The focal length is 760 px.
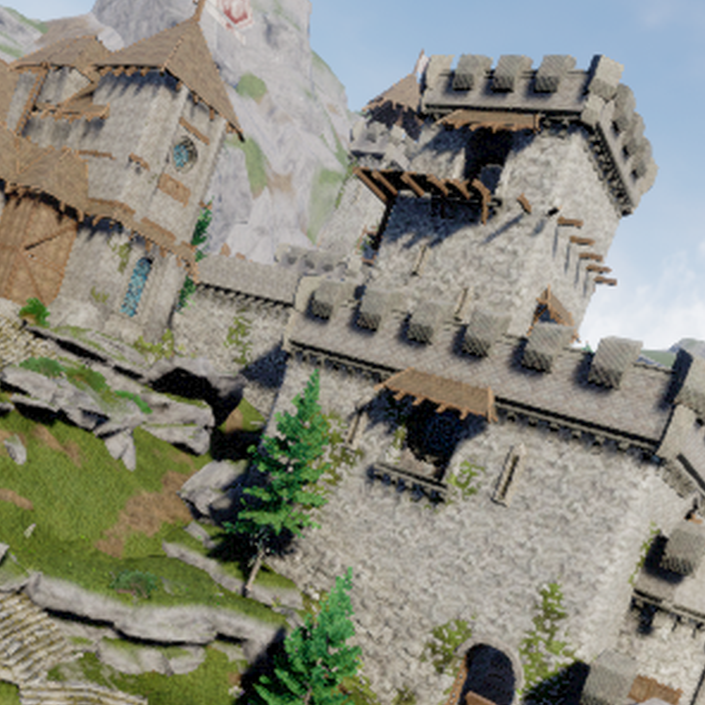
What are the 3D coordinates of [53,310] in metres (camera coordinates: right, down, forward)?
(-17.89, -2.12, 46.87)

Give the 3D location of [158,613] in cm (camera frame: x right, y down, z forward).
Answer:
(-771, 1036, 2873)

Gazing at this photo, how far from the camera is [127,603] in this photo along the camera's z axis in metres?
28.7

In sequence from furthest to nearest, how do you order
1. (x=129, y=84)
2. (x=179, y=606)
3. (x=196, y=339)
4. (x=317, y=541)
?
(x=196, y=339) → (x=129, y=84) → (x=317, y=541) → (x=179, y=606)

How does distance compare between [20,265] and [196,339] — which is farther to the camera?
[196,339]

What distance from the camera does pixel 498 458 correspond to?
3351 centimetres

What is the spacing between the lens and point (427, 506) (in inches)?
1360

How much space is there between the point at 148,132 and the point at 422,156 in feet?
52.9

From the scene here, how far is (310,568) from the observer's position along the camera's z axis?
1421 inches

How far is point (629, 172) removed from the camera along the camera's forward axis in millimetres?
48344

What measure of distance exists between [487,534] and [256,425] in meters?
26.5

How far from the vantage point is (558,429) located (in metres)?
32.5

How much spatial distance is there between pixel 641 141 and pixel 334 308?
72.8ft

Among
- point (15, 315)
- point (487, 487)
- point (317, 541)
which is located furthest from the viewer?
point (15, 315)

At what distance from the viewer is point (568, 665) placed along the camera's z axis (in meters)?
29.1

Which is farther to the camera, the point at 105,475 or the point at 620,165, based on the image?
the point at 620,165

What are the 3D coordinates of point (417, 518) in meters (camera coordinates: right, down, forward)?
(3.03, 7.79, 34.59)

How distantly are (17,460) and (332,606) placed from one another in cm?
1608

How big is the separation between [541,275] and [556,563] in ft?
58.2

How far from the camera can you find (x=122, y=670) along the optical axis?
1090 inches

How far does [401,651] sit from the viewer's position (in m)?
32.6

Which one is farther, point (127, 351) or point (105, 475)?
point (127, 351)

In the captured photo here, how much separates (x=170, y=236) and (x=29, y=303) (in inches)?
389
